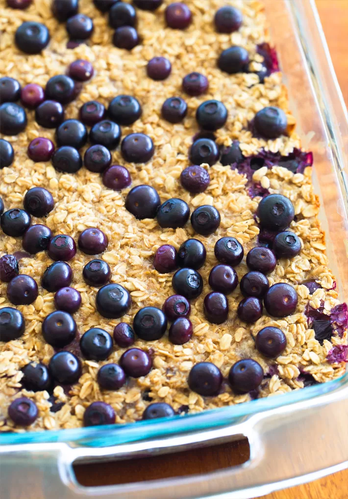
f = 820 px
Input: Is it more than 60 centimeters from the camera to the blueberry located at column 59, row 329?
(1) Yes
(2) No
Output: 2
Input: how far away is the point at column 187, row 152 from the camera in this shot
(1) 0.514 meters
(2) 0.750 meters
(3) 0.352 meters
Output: 3
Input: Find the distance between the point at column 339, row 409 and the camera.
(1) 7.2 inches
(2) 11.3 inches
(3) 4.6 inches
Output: 2
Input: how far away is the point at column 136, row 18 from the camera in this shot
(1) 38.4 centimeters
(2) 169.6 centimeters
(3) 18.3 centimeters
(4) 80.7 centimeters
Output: 1
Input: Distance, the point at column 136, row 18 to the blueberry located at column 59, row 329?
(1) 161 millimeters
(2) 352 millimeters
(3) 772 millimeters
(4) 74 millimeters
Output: 1
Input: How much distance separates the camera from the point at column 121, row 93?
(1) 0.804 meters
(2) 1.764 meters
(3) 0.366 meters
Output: 3
